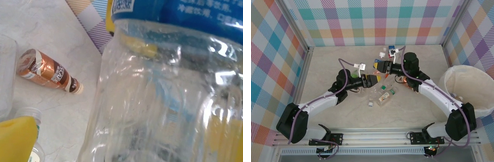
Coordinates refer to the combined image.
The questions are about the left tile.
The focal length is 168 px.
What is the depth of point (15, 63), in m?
0.282
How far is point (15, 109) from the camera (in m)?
0.297
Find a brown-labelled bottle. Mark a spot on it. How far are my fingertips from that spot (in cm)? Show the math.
Where the fingertips would meet: at (120, 125), depth: about 9.3 cm
Brown-labelled bottle: at (49, 73), depth: about 33.7 cm
Forward = object depth - fingertip depth = 33.7 - 9.3 = 24.4 cm
Right of the fingertips: about -14.1 cm
Down from the fingertips: about -1.2 cm
Straight-line distance = sqrt(forward^2 + right^2 + down^2) = sqrt(24.4^2 + (-14.1)^2 + (-1.2)^2) = 28.2 cm
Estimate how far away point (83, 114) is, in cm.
42.9
